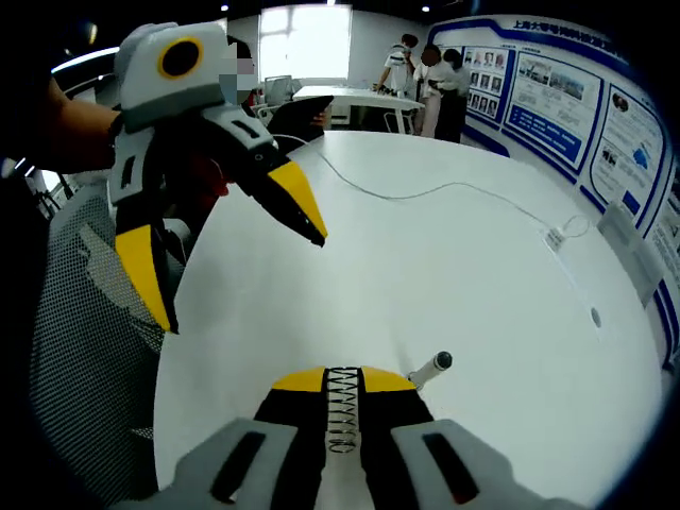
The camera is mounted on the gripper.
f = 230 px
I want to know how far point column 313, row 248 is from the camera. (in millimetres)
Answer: Around 247mm.
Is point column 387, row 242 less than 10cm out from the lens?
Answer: no
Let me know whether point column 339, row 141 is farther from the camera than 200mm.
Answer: yes
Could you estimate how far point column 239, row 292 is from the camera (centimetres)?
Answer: Close to 20.1cm.
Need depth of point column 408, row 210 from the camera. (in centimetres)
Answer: It's about 30.8cm away.
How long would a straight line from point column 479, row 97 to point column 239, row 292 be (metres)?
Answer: ~3.486m
